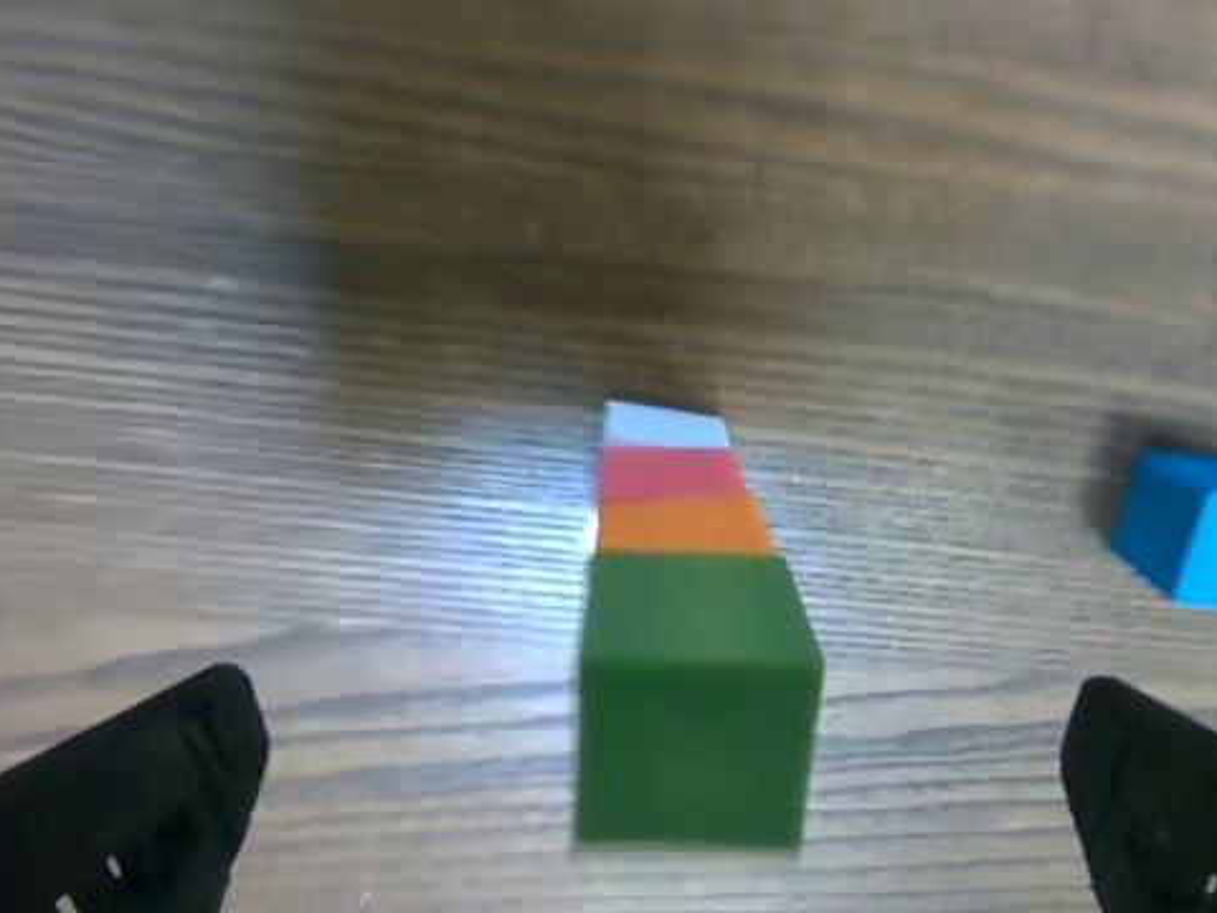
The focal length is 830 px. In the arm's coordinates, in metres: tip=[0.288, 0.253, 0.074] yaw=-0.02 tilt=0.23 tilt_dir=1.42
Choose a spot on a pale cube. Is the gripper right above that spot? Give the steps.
Pale cube: at (663, 424)
Going straight down, the gripper lands at: (663, 720)
Gap right in the image ≈ 0.002 m
Gap up in the image ≈ 0.018 m
Image right, in the arm's axes = (cos(yaw), sin(yaw)) = (cos(-0.02), sin(-0.02)) = (1.000, -0.020)
Image up, in the arm's axes = (-sin(yaw), cos(yaw)) = (0.020, 1.000)
Move = gap right × image right + gap up × image up = 0.002 × (1.000, -0.020) + 0.018 × (0.020, 1.000) = (0.002, 0.018) m
Goal = tip + move = (0.288, 0.253) + (0.002, 0.018) = (0.290, 0.271) m
Distance to move = √(0.002² + 0.018²) = 0.018 m
Lined up (within 0.02 m)? 0.018 < 0.02, so yes
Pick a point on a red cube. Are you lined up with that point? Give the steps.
Red cube: at (665, 475)
Going straight down, the gripper lands at: (663, 720)
Gap right in the image ≈ 0.002 m
Gap up in the image ≈ 0.016 m
Image right, in the arm's axes = (cos(yaw), sin(yaw)) = (cos(-0.02), sin(-0.02)) = (1.000, -0.020)
Image up, in the arm's axes = (-sin(yaw), cos(yaw)) = (0.020, 1.000)
Move = gap right × image right + gap up × image up = 0.002 × (1.000, -0.020) + 0.016 × (0.020, 1.000) = (0.002, 0.016) m
Goal = tip + move = (0.288, 0.253) + (0.002, 0.016) = (0.290, 0.269) m
Distance to move = √(0.002² + 0.016²) = 0.016 m
Lined up (within 0.02 m)? 0.016 < 0.02, so yes
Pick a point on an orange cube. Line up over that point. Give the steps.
Orange cube: at (683, 528)
Going straight down, the gripper lands at: (663, 720)
Gap right in the image ≈ 0.004 m
Gap up in the image ≈ 0.015 m
Image right, in the arm's axes = (cos(yaw), sin(yaw)) = (cos(-0.02), sin(-0.02)) = (1.000, -0.020)
Image up, in the arm's axes = (-sin(yaw), cos(yaw)) = (0.020, 1.000)
Move = gap right × image right + gap up × image up = 0.004 × (1.000, -0.020) + 0.015 × (0.020, 1.000) = (0.004, 0.015) m
Goal = tip + move = (0.288, 0.253) + (0.004, 0.015) = (0.292, 0.268) m
Distance to move = √(0.004² + 0.015²) = 0.016 m
Already lined up (within 0.02 m)? 0.016 < 0.02, so yes
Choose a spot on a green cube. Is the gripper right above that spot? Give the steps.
Green cube: at (698, 691)
Going straight down, the gripper lands at: (663, 720)
Gap right in the image ≈ 0.004 m
Gap up in the image ≈ 0.011 m
Image right, in the arm's axes = (cos(yaw), sin(yaw)) = (cos(-0.02), sin(-0.02)) = (1.000, -0.020)
Image up, in the arm's axes = (-sin(yaw), cos(yaw)) = (0.020, 1.000)
Move = gap right × image right + gap up × image up = 0.004 × (1.000, -0.020) + 0.011 × (0.020, 1.000) = (0.004, 0.011) m
Goal = tip + move = (0.288, 0.253) + (0.004, 0.011) = (0.292, 0.264) m
Distance to move = √(0.004² + 0.011²) = 0.012 m
Lined up (within 0.02 m)? 0.012 < 0.02, so yes
